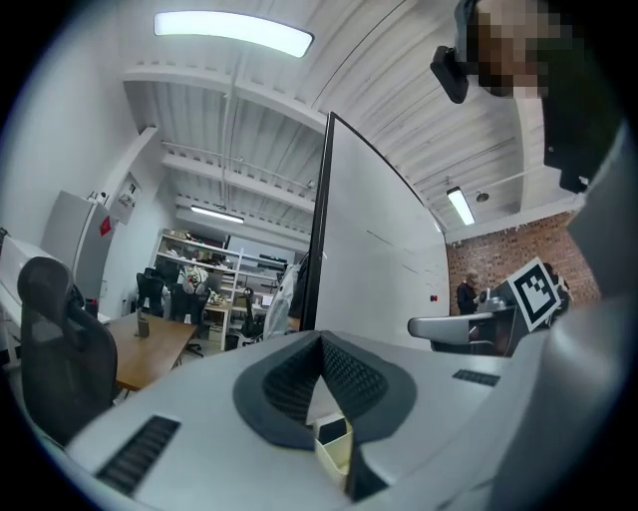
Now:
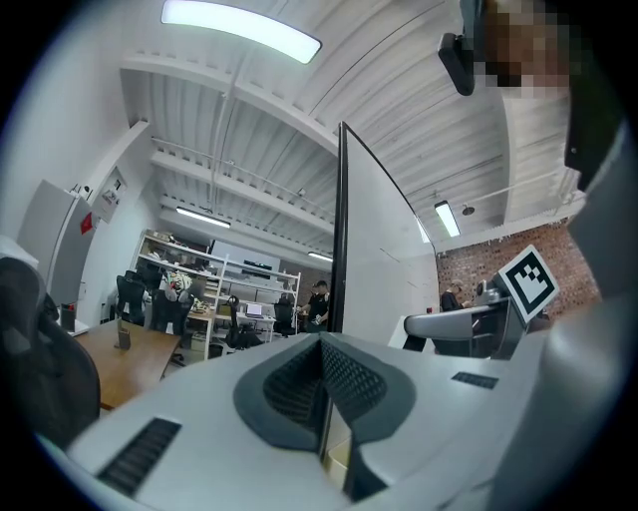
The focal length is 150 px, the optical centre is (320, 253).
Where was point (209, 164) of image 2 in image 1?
[219, 162]
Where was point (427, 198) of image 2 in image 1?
[439, 184]
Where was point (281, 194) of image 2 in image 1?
[291, 187]
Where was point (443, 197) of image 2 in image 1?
[455, 183]
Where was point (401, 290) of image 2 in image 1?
[394, 273]
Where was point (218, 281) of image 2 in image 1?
[234, 275]
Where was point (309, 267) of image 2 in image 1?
hidden
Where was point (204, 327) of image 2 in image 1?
[221, 319]
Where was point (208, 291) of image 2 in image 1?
[225, 285]
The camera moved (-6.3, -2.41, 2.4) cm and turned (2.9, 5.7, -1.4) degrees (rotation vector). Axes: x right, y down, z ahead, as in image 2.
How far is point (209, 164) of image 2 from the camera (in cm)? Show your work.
Same point in image 1: (219, 162)
Lens distortion: too large to triangulate
Depth ≈ 201.4 cm
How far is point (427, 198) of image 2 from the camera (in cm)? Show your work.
Same point in image 1: (439, 184)
Lens distortion: too large to triangulate
Depth ≈ 235.8 cm
